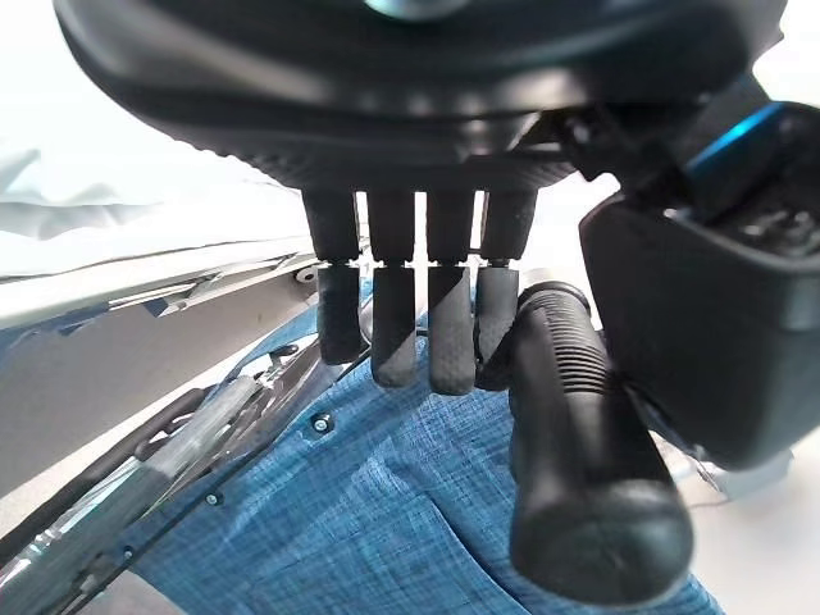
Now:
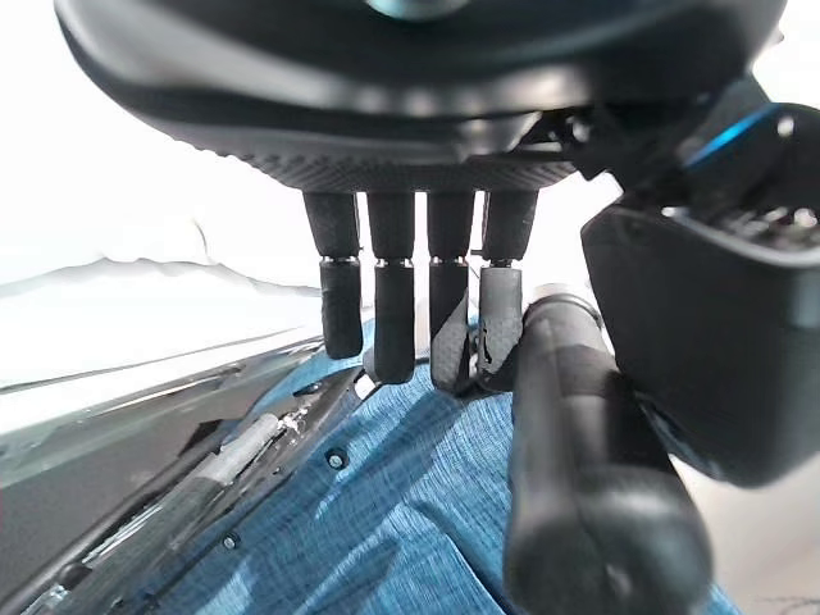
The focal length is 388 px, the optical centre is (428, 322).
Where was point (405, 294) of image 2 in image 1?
moved
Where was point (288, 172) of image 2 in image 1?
on the gripper
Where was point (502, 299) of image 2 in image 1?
moved
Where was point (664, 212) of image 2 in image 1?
on the gripper
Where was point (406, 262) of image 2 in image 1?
moved
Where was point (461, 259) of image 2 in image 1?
moved
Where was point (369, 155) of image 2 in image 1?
on the gripper
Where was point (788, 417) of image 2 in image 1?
on the gripper
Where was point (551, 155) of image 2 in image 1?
on the gripper
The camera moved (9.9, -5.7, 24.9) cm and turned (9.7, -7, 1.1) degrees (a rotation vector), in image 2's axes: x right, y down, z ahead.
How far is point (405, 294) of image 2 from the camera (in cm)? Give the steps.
In image 1: it moved, so can't triangulate
Depth by eye ≈ 12.8 cm
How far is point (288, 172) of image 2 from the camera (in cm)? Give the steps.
In image 1: it moves with the camera, so can't triangulate
Depth by eye ≈ 7.7 cm
